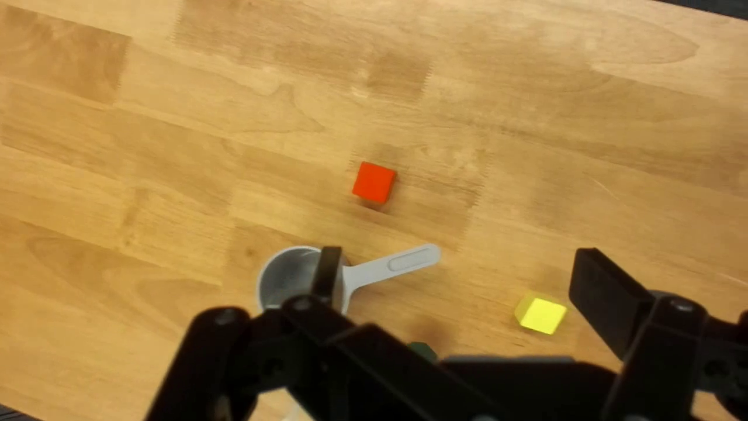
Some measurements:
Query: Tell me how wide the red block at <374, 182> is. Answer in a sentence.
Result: To fit around the red block at <374, 182>, the fingers should spread 3.3 centimeters.
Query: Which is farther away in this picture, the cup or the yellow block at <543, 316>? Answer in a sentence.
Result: Of the pair the cup and the yellow block at <543, 316>, the one farther out is the cup.
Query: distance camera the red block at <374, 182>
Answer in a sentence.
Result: From the lens, the red block at <374, 182> is about 40.1 centimeters away.
